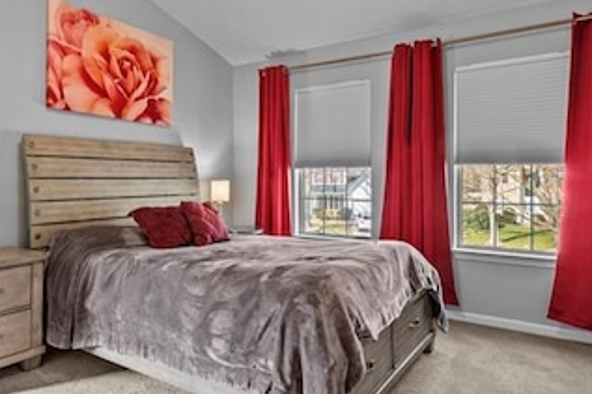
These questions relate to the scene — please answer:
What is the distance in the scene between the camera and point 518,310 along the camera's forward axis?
4050mm

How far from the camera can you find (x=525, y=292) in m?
4.02

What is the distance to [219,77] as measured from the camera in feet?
17.1

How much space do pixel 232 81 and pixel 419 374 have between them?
12.1ft

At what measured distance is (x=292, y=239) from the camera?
12.0 ft

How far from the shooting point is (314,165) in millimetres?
4965

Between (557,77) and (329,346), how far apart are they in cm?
301

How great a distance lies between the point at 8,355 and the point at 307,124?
3.39 metres

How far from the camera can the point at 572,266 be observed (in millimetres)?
3756

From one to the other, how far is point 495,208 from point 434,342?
4.30 ft

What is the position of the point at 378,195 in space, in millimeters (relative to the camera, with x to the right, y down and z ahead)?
(744, -24, 4623)

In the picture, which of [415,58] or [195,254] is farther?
[415,58]

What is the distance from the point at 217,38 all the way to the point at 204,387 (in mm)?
3604

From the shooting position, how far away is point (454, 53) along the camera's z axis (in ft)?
13.8

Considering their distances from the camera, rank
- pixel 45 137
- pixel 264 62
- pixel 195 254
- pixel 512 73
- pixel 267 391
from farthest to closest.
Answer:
pixel 264 62 > pixel 512 73 > pixel 45 137 > pixel 195 254 > pixel 267 391

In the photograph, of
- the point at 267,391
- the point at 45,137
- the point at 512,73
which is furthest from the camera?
the point at 512,73

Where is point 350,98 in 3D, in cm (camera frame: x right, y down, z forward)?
(50, -98, 475)

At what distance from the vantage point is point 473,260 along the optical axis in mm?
4212

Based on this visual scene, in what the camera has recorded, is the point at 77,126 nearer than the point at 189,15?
Yes

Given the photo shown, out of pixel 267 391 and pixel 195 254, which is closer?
pixel 267 391

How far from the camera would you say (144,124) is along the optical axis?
4279 mm

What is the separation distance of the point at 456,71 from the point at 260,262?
2632mm

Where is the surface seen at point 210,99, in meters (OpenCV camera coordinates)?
(-0.96, -1.06, 5.07)
